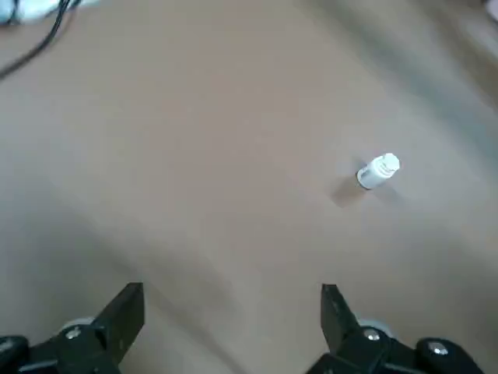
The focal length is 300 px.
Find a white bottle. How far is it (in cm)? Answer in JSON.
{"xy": [383, 167], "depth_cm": 41.1}
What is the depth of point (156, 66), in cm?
41.8
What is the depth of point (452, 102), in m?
0.632
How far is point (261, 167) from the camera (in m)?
0.403
